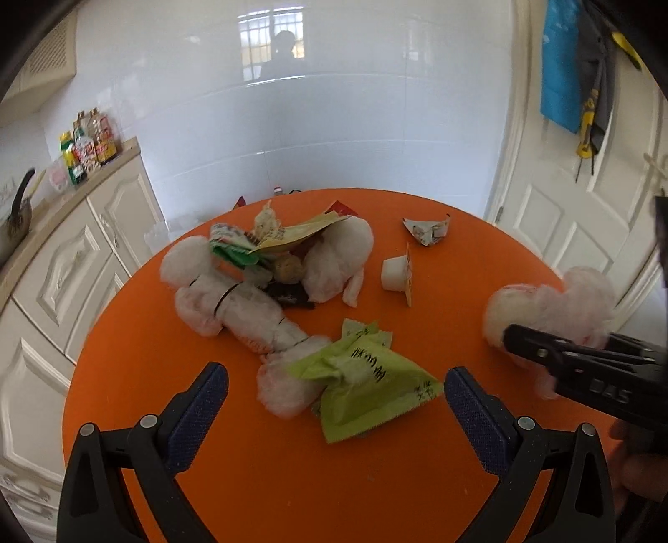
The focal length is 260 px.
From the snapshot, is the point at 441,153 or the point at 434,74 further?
the point at 441,153

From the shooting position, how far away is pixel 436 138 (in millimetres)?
974

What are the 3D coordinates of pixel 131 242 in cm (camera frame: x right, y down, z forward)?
(-57.0, -11.1, 57.2)

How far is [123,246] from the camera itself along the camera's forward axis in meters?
0.541

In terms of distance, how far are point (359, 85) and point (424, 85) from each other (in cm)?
27.0

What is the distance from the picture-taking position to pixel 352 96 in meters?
0.847

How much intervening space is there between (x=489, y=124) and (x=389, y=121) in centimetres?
49.5

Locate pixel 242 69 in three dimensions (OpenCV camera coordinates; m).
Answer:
(-0.351, -0.833, 0.720)

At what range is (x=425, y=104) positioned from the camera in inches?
33.67

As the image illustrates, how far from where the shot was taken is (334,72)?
763 mm

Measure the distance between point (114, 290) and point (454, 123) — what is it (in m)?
1.386

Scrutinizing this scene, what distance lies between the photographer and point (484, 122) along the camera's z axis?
87.7 centimetres

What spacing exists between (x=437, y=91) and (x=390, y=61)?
0.784ft

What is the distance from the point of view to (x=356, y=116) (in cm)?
91.5

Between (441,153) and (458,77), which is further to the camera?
(441,153)

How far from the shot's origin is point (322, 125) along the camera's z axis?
947 millimetres

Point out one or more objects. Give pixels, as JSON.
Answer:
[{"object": "green snack wrapper", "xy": [368, 384]}]
